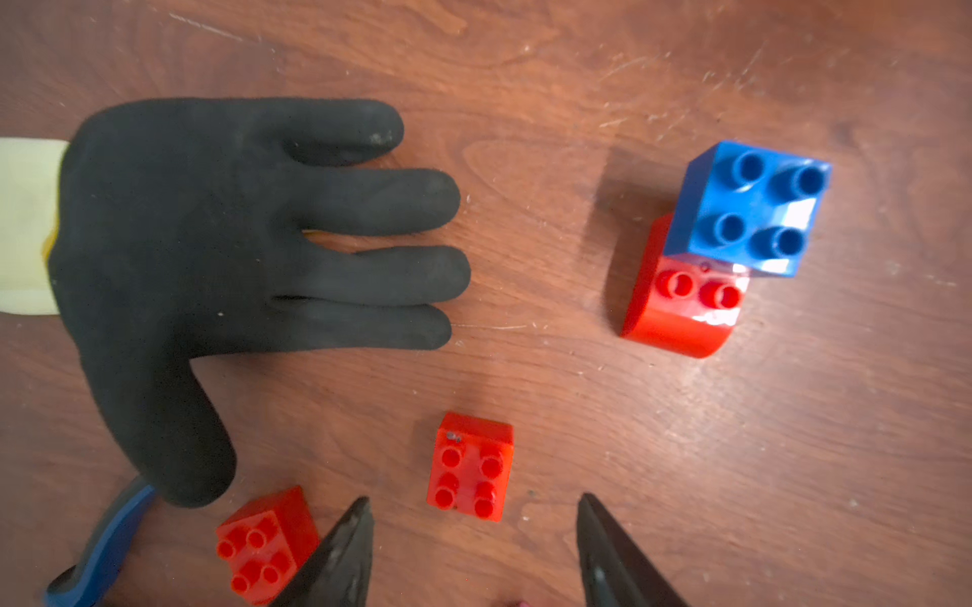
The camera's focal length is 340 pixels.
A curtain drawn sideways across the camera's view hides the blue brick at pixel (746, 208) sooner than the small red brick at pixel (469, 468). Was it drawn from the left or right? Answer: Right
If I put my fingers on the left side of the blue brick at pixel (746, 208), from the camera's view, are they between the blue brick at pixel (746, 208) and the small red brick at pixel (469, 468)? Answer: Yes
